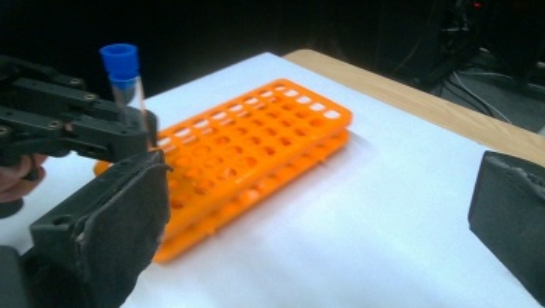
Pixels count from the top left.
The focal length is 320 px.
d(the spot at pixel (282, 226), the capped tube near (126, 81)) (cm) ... 18.1
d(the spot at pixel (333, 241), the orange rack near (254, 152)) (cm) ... 10.7
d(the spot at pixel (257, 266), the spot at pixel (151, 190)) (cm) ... 20.4
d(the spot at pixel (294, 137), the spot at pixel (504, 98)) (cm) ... 168.6
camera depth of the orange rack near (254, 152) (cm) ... 30.1
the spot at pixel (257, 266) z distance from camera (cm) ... 26.4
